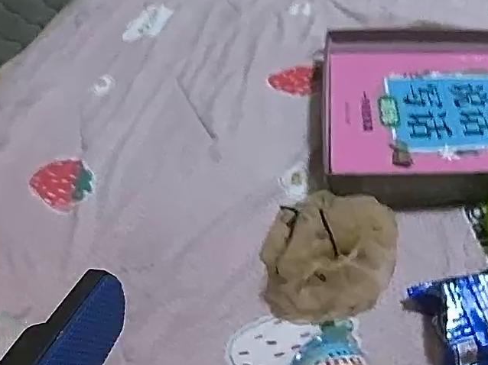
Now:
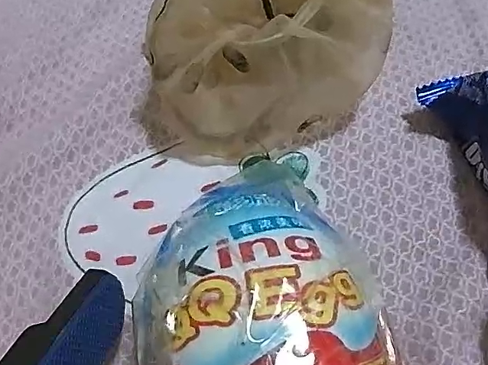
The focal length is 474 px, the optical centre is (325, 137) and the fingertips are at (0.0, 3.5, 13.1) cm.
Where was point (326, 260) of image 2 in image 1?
out of view
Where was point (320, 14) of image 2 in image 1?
[360, 253]
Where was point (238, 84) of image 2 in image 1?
[319, 286]
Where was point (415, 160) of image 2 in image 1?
[405, 323]
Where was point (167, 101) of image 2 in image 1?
[283, 293]
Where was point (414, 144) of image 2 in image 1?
[405, 315]
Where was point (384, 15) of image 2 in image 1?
[392, 254]
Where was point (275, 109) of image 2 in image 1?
[337, 298]
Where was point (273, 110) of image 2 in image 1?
[336, 299]
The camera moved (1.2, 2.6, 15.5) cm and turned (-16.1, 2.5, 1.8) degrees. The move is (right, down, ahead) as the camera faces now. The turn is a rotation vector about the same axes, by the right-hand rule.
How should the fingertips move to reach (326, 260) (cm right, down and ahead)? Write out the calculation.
In image 1: out of view, so can't triangulate
Depth ≈ 8.4 cm
Right of the camera = (x − centre x) × depth / focal length = (326 − 325) × 8.4 / 474 = 0.0 cm
Down from the camera = (y − centre y) × depth / focal length = (260 − 137) × 8.4 / 474 = 2.2 cm
Offset = (right, down, depth) − fingertips = (0.0, 2.2, 8.4) − (0.0, 3.5, 13.1) = (0.0, -1.3, -4.7) cm
If I closed now, would that point be between the fingertips? no
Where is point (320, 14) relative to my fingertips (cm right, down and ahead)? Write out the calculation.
In image 1: (360, 253)
Lens distortion: small
Corrected for the turn = (360, 253) rotated by (16.1, -2.5, -1.8) degrees = (340, 117)
Parallax in y = 117 − 14 = 103 px
Pixels from centre = 117 − 137 = -20 px
Depth = (focal length × move down − pixels from centre × move ahead) / parallax = (474 × 2.6 − (-20) × 15.5) / 103 = (1232.4 − (-310)) / 103 = 1542.4 / 103 = 15.0 cm
Right of the camera = (x − centre x) × depth / focal length = (320 − 325) × 15.0 / 474 = -0.2 cm
Down from the camera = (y − centre y) × depth / focal length = (14 − 137) × 15.0 / 474 = -3.9 cm
Offset = (right, down, depth) − fingertips = (-0.2, -3.9, 15.0) − (0.0, 3.5, 13.1) = (-0.2, -7.4, 1.9) cm
If I closed now, would that point be between the fingertips? no
